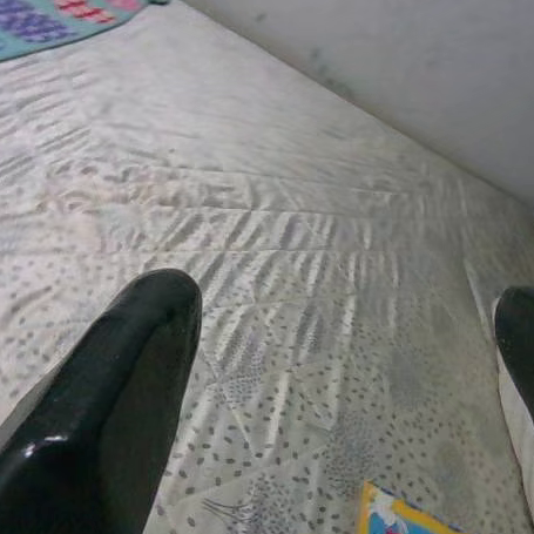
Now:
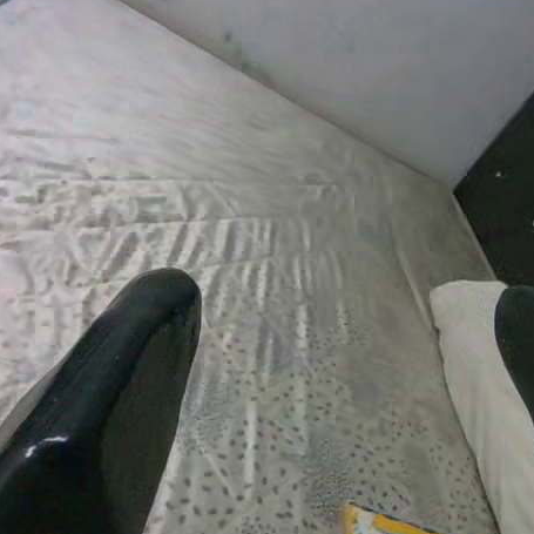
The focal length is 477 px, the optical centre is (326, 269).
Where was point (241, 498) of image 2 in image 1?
[260, 455]
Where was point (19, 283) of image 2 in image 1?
[94, 243]
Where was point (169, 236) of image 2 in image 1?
[231, 220]
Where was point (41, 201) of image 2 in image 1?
[124, 180]
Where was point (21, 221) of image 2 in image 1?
[105, 194]
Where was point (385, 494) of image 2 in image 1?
[411, 484]
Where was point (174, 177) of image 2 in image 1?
[244, 172]
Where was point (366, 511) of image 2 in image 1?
[386, 493]
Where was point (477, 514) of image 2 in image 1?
[515, 528]
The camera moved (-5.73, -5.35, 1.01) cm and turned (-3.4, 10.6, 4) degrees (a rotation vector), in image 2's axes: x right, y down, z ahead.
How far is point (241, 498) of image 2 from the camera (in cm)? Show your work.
In image 1: (260, 455)
Lens distortion: small
Corrected for the turn = (260, 455) rotated by (3.4, -10.6, -4) degrees = (182, 437)
Parallax in y = 437 - 498 = -61 px
Pixels from centre = 437 - 269 = 168 px
Depth = (focal length * move down - pixels from centre * move ahead) / parallax = (477 * (-5.35) - 168 * 1.01) / (-61) = (-2551.95 - 169.68) / (-61) = -2721.63 / (-61) = 44.6 cm
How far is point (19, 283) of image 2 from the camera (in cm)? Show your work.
In image 1: (94, 243)
Lens distortion: small
Corrected for the turn = (94, 243) rotated by (3.4, -10.6, -4) degrees = (-31, 231)
Parallax in y = 231 - 283 = -52 px
Pixels from centre = 231 - 269 = -38 px
Depth = (focal length * move down - pixels from centre * move ahead) / parallax = (477 * (-5.35) - (-38) * 1.01) / (-52) = (-2551.95 - (-38.38)) / (-52) = -2513.57 / (-52) = 48.3 cm
